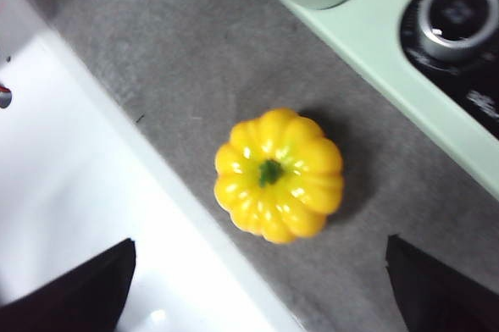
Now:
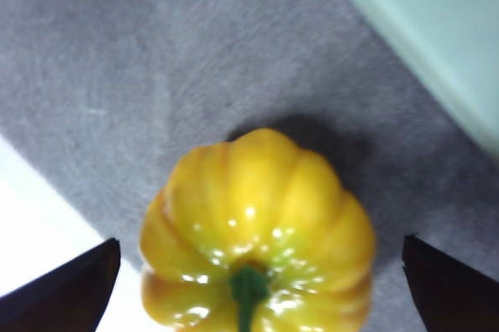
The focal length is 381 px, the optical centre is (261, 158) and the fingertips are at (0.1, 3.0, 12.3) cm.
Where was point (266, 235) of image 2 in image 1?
[275, 146]
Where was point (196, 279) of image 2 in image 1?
[241, 169]
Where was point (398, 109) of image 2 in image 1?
[363, 102]
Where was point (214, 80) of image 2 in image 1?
[260, 95]
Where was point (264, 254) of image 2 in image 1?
[274, 155]
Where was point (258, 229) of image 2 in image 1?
[272, 144]
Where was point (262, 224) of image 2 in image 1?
[273, 142]
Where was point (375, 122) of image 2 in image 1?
[350, 111]
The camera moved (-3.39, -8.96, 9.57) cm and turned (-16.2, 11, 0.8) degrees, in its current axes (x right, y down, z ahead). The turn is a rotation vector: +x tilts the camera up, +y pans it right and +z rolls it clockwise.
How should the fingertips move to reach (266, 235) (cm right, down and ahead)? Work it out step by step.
In image 1: (275, 146)
Lens distortion: small
With the camera's turn undone = (275, 146) rotated by (16.2, -11, -0.8) degrees = (199, 33)
Shift in y = 33 - 235 = -202 px
Pixels from centre = 33 - 158 = -125 px
Depth = (focal length * move down - pixels from centre * move ahead) / shift = (381 * (-8.96) - (-125) * 9.57) / (-202) = (-3413.76 - (-1196.25)) / (-202) = -2217.51 / (-202) = 11.0 cm
Right of the camera = (x - centre x) * depth / focal length = (266 - 261) * 11.0 / 381 = 0.1 cm
Down from the camera = (y - centre y) * depth / focal length = (235 - 158) * 11.0 / 381 = 2.2 cm
From the fingertips = (right, down, depth) - fingertips = (0.1, 2.2, 11.0) - (0.1, 3.0, 12.3) = (0.0, -0.8, -1.3) cm
Would the fingertips close on that exact spot? maybe
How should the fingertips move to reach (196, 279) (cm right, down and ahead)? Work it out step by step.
In image 1: (241, 169)
Lens distortion: small
With the camera's turn undone = (241, 169) rotated by (16.2, -11, -0.8) degrees = (163, 58)
Shift in y = 58 - 279 = -221 px
Pixels from centre = 58 - 158 = -100 px
Depth = (focal length * move down - pixels from centre * move ahead) / shift = (381 * (-8.96) - (-100) * 9.57) / (-221) = (-3413.76 - (-957)) / (-221) = -2456.76 / (-221) = 11.1 cm
Right of the camera = (x - centre x) * depth / focal length = (196 - 261) * 11.1 / 381 = -1.9 cm
Down from the camera = (y - centre y) * depth / focal length = (279 - 158) * 11.1 / 381 = 3.5 cm
From the fingertips = (right, down, depth) - fingertips = (-1.9, 3.5, 11.1) - (0.1, 3.0, 12.3) = (-2.0, 0.5, -1.2) cm
Would the fingertips close on that exact spot? yes
